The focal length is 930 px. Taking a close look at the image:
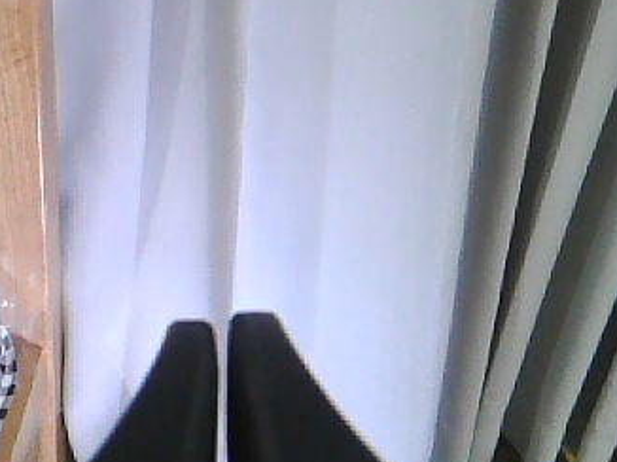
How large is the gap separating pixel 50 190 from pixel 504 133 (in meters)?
0.48

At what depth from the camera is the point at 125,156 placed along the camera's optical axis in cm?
90.5

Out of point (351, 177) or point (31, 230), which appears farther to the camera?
point (351, 177)

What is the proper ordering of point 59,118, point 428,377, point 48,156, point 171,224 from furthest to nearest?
point 428,377 → point 171,224 → point 59,118 → point 48,156

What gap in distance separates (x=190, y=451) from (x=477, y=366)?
1.13m

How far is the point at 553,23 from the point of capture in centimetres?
97.9

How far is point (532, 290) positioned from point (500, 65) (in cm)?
29.3

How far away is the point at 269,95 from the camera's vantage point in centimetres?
83.5

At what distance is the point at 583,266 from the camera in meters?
1.16

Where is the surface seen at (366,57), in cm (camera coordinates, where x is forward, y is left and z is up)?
(86.4, -5.4, 16.0)

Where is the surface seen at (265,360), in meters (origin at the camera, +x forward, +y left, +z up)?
(0.105, 0.005, -0.014)

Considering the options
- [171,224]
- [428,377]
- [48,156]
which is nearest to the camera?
[48,156]

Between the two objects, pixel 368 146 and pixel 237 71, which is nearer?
pixel 237 71

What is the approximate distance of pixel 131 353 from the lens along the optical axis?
971 millimetres

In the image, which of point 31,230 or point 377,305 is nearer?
point 31,230

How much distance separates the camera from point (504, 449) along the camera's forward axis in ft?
4.58

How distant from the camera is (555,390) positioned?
49.02 inches

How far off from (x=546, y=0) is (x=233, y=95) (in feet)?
1.08

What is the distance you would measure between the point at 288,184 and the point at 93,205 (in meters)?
0.20

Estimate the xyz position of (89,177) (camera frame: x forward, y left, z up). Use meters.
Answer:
(0.901, 0.213, 0.052)

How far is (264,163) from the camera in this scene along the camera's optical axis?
86.5 cm

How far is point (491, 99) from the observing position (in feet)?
3.27

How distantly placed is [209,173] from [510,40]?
33.6cm
